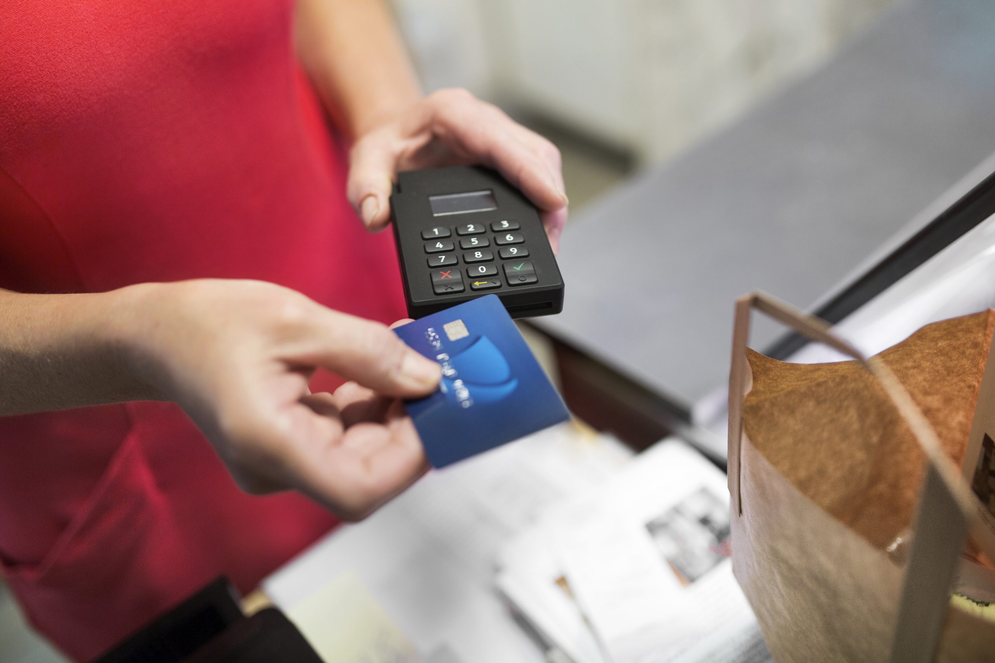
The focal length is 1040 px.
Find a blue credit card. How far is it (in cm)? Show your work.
Location: (478, 382)
Opposite edges: (460, 304), (494, 445)
Size in pixels = sqrt((494 - 460)^2 + (445 - 304)^2) = 145 px
True size ≈ 5.9 cm
Distance from the camera = focal length * true size / size in pixels = 1040 * 5.9 / 145 = 42.3 cm
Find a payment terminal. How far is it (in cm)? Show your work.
Location: (472, 244)
Opposite edges: (392, 194), (561, 299)
Size in pixels = sqrt((561 - 392)^2 + (299 - 194)^2) = 199 px
True size ≈ 9.6 cm
Distance from the camera = focal length * true size / size in pixels = 1040 * 9.6 / 199 = 50.2 cm
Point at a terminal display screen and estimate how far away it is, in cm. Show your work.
Location: (463, 203)
Opposite edges: (429, 204), (496, 200)
Size in pixels = sqrt((496 - 429)^2 + (204 - 200)^2) = 67 px
True size ≈ 3.4 cm
Distance from the camera = focal length * true size / size in pixels = 1040 * 3.4 / 67 = 52.8 cm
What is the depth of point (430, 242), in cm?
50.4
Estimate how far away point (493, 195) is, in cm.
52.6
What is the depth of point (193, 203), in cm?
56.8
